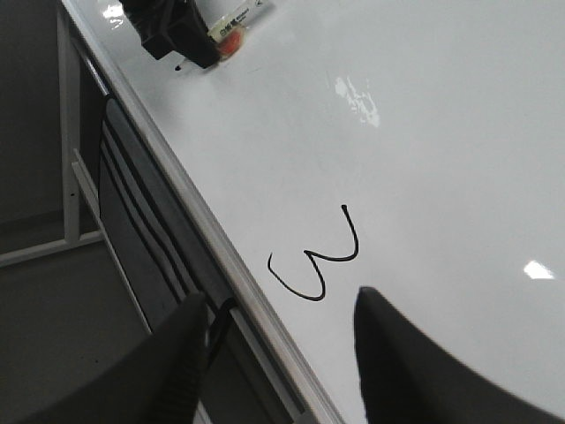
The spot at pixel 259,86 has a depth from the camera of 423 mm.
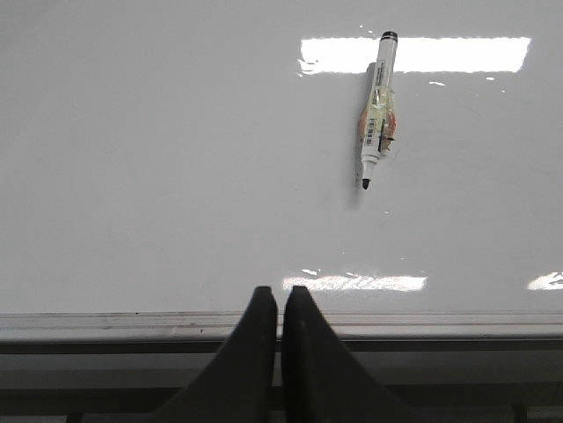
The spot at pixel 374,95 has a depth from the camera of 357 mm.
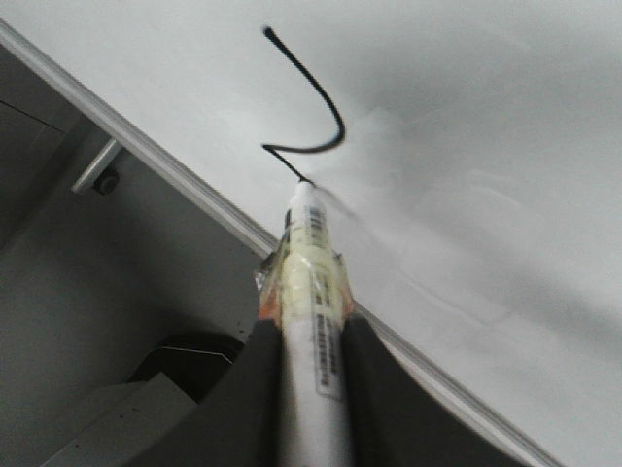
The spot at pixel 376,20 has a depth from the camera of 122 mm.
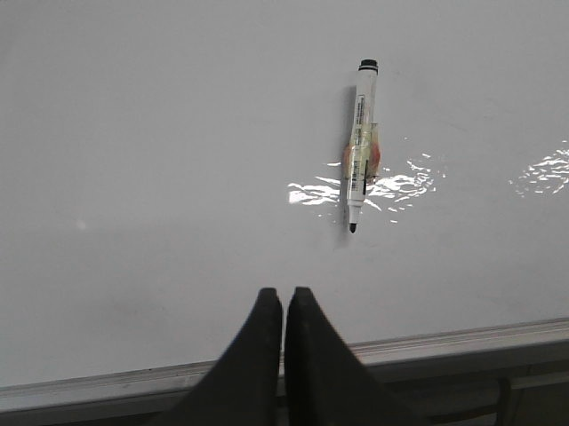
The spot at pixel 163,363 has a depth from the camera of 349 mm.
